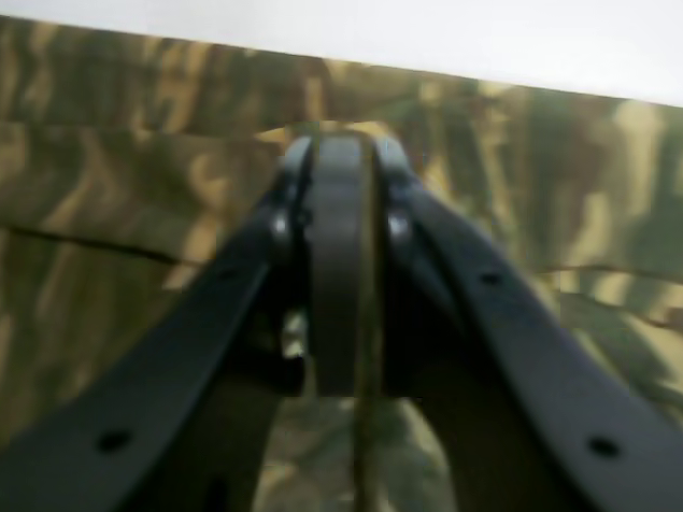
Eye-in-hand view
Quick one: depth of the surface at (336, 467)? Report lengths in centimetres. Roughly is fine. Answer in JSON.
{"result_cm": 25}
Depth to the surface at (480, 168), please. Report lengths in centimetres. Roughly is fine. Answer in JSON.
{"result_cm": 22}
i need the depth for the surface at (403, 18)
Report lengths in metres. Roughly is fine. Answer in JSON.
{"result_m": 0.26}
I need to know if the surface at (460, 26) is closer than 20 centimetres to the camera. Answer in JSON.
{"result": false}
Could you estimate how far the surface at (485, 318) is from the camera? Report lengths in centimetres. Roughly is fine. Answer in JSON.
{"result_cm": 7}
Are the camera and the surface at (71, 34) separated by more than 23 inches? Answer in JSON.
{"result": false}
